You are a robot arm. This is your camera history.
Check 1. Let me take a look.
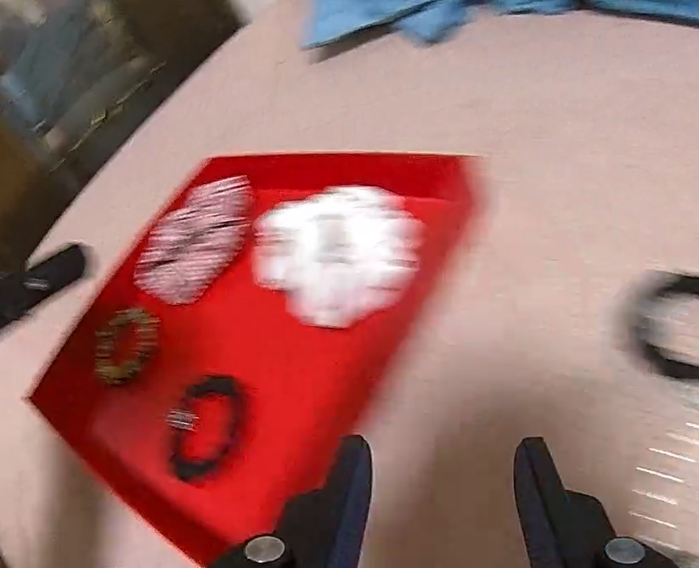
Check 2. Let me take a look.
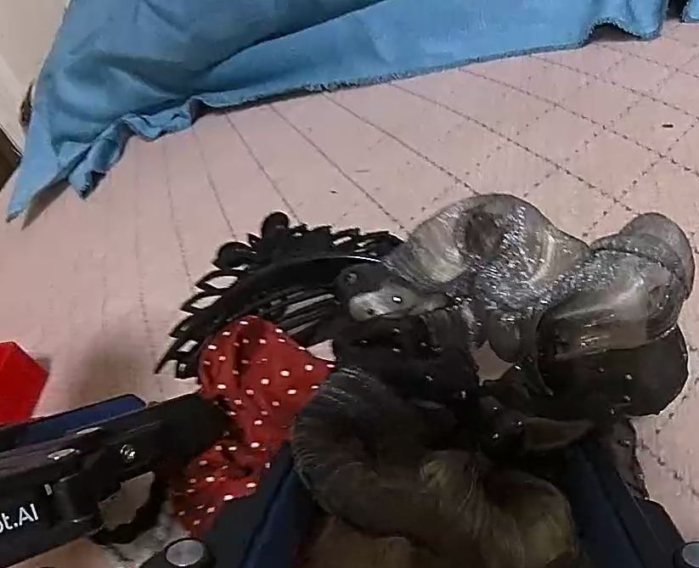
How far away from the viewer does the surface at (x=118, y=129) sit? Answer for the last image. The depth is 51.4 cm.
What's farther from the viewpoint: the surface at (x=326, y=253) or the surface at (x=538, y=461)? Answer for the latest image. The surface at (x=326, y=253), it's more distant.
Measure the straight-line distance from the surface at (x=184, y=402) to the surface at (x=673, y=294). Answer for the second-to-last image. My estimate is 26.0 cm.
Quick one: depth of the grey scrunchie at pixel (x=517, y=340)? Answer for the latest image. About 10.9 cm.
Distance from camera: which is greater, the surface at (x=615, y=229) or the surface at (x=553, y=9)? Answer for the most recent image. Probably the surface at (x=553, y=9).
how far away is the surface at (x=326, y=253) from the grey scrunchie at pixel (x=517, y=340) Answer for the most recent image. Best guess: 8.8 cm.
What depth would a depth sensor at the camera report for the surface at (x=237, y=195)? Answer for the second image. About 32.2 cm.
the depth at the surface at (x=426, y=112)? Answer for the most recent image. Roughly 28.8 cm.
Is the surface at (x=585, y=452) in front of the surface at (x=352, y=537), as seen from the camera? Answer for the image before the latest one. no
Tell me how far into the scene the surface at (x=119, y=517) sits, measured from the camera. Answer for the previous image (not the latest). I'd estimate 25.6 cm.
